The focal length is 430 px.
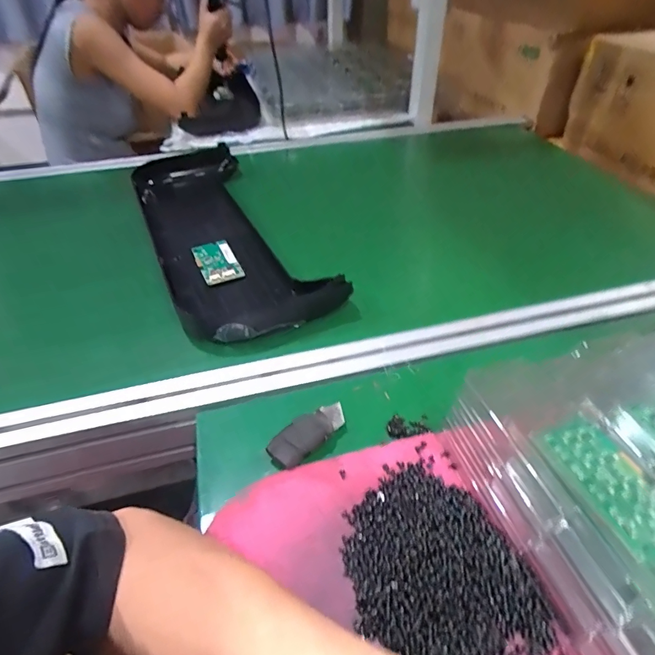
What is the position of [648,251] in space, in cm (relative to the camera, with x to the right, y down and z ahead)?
(76.9, -18.1, 102.0)

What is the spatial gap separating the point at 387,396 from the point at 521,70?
1.174 metres

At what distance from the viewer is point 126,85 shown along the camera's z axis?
1016 millimetres

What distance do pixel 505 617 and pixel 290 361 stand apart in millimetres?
272

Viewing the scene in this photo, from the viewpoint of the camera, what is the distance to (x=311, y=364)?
0.436m

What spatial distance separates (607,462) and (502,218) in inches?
37.20

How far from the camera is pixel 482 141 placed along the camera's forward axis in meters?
0.994

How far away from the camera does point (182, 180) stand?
781mm

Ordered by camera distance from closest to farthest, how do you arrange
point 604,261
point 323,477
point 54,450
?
1. point 323,477
2. point 54,450
3. point 604,261

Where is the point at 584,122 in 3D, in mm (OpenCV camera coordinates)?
(626, -501, 1039)

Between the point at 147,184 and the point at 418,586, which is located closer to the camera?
the point at 418,586

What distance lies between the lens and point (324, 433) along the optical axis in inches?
14.05

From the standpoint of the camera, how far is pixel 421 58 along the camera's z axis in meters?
0.844

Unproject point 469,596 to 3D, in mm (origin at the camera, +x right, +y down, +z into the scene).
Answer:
(87, 164, 260)

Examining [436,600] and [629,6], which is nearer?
[436,600]

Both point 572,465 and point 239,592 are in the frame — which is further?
point 572,465

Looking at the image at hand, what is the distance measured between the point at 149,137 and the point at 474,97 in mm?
1023

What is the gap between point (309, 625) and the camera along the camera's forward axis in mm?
211

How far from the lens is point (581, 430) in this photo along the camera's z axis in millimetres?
300

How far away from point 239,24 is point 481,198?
142.1 cm

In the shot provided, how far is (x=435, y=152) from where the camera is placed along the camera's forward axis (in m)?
0.990

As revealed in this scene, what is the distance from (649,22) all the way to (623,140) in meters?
0.351

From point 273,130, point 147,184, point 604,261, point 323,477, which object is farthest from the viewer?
point 604,261
